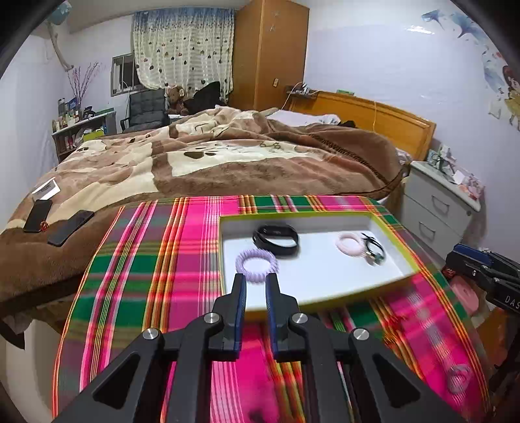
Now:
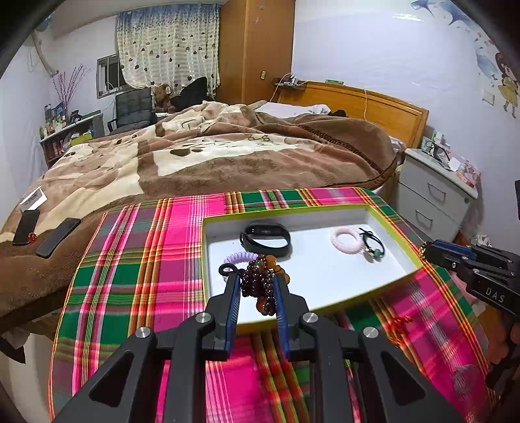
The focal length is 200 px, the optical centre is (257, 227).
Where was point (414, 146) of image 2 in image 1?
[420, 159]
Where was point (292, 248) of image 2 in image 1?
[300, 248]
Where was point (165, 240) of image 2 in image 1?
[182, 235]
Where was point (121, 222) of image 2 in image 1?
[139, 217]
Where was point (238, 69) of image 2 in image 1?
[251, 75]
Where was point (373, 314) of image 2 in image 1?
[372, 311]
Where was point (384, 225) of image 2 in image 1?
[386, 232]
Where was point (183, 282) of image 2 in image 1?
[199, 274]
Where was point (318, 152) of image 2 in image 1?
[327, 162]
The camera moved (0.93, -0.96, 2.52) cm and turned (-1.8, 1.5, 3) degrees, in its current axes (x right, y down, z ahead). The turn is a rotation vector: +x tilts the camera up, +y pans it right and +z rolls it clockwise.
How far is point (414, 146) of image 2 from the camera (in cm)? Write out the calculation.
In image 1: (420, 159)
Lens distortion: too large to triangulate
Estimated depth ≈ 85.3 cm
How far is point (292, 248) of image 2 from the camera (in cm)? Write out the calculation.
In image 1: (300, 248)
Lens distortion: small
Without the rotation = (300, 248) rotated by (1.8, -1.5, -3) degrees = (295, 239)
Shift in y = 239 − 248 = -9 px, too small to triangulate
Estimated depth ≈ 26.8 cm
